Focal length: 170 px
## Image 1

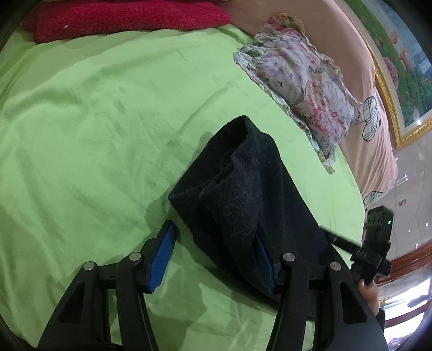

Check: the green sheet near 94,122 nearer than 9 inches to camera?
yes

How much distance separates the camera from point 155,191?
4.4 inches

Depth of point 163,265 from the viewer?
3.2 inches

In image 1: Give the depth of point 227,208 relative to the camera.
3.7 inches

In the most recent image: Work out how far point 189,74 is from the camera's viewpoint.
7.1 inches

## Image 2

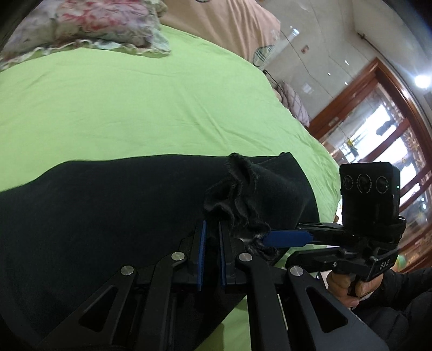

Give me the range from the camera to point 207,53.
17.1 inches

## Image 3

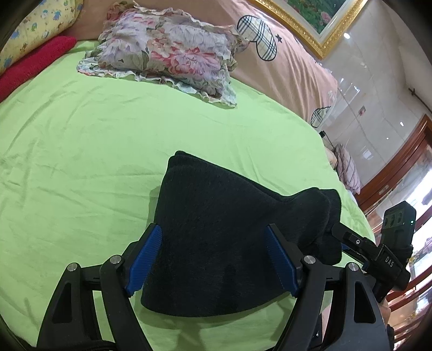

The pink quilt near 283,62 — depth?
20.7 inches

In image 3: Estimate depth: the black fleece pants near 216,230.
6.1 inches

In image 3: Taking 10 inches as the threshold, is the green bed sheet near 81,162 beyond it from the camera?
no

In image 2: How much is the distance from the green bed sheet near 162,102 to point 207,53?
14.9 inches

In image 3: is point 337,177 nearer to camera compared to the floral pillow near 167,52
no

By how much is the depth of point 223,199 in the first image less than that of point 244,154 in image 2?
6.1 inches

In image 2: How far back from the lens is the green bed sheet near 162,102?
8.6 inches

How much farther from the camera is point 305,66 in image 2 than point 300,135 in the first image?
34.3 inches

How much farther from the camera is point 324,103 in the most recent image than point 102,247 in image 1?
25.4 inches

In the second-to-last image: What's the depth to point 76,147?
4.3 inches

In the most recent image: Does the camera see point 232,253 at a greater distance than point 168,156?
no

